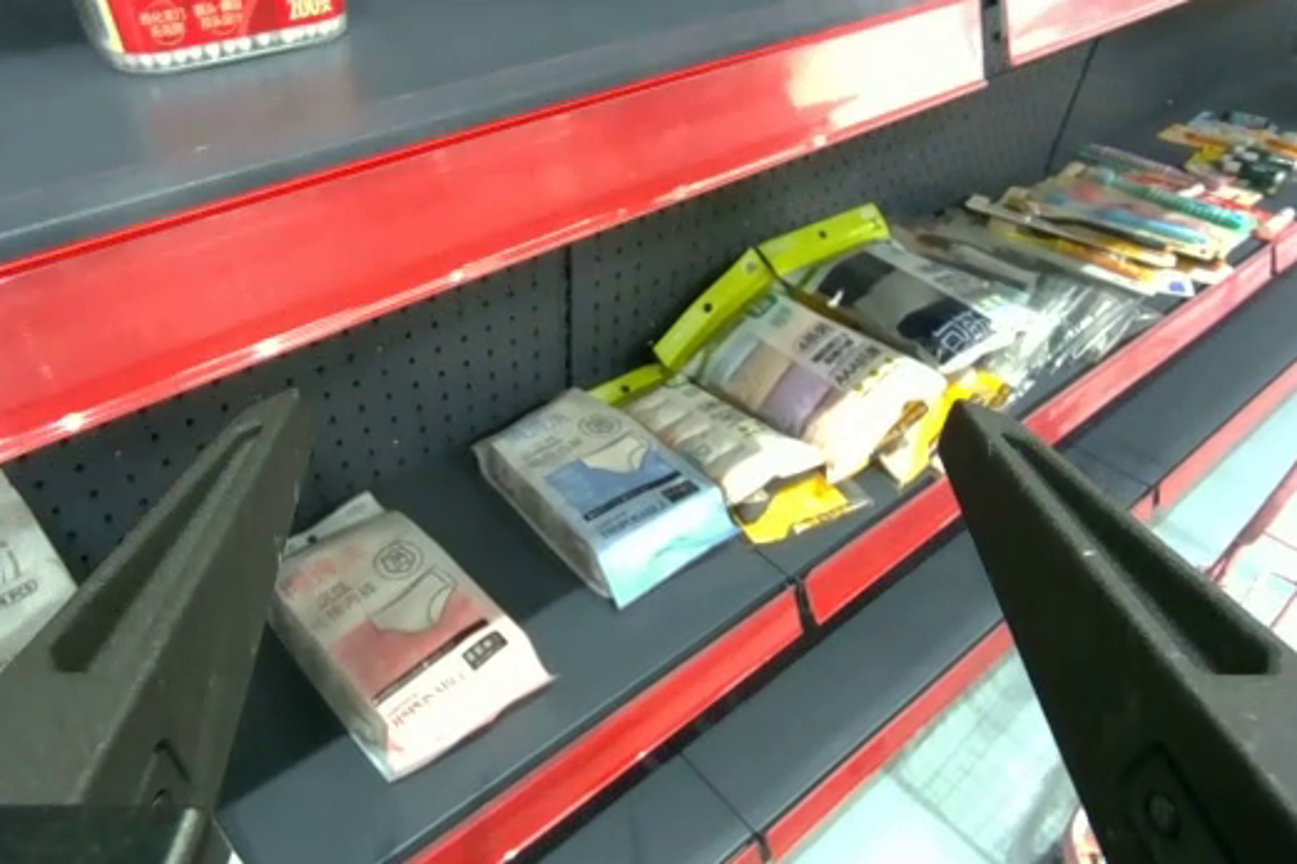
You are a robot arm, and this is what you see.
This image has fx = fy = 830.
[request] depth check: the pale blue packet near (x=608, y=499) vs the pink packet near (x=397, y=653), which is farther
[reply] pale blue packet
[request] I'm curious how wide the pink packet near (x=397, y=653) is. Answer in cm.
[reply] 13.0
